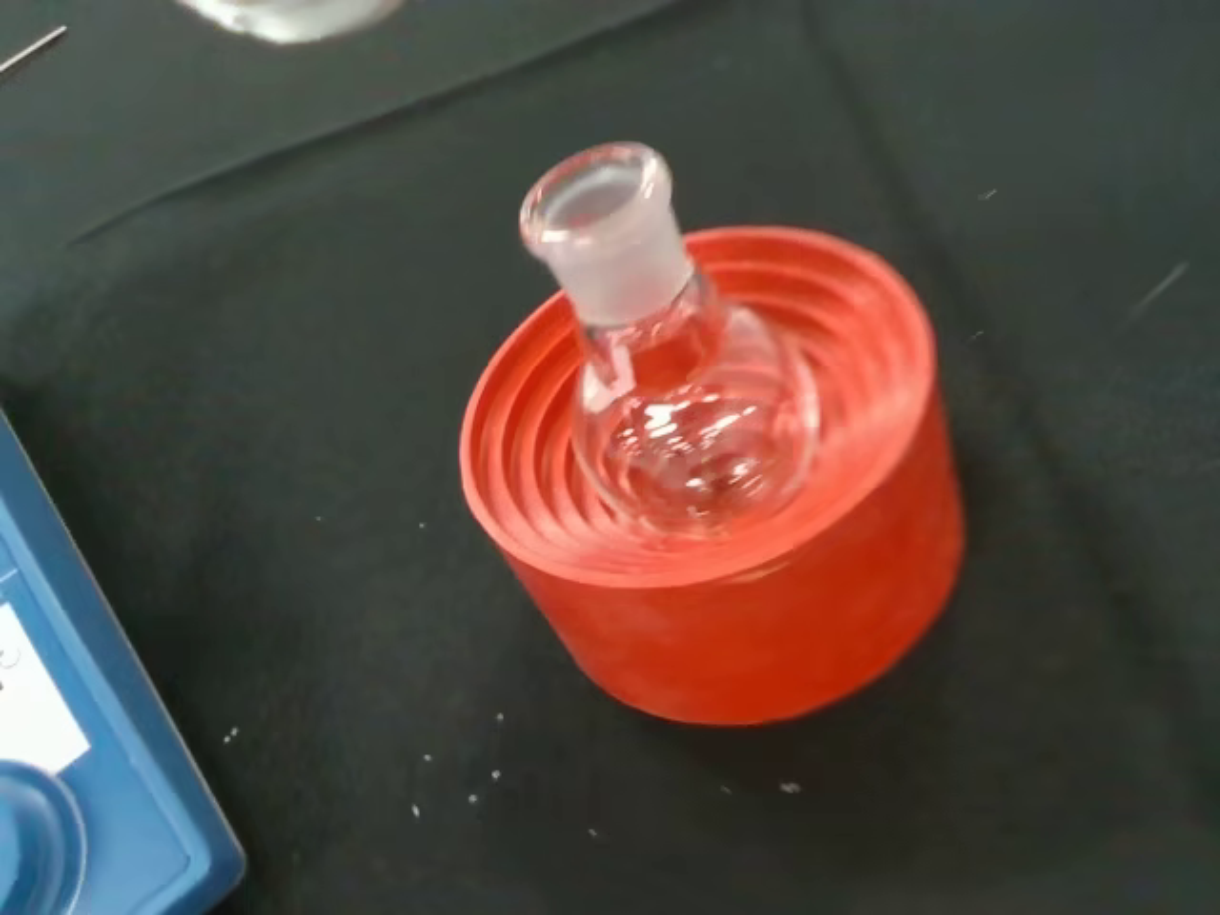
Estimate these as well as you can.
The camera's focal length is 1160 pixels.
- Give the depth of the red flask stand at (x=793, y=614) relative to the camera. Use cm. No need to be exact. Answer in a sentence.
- That's 21 centimeters.
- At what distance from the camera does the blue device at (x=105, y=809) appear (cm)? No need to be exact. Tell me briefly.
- Close to 22 centimeters.
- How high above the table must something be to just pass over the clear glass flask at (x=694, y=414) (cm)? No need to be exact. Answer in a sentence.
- Its top is 9 centimeters up.
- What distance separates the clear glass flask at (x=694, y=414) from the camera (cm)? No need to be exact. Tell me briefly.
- Approximately 22 centimeters.
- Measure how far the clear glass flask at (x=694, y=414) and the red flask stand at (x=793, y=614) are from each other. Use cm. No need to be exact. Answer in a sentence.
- It's about 4 centimeters.
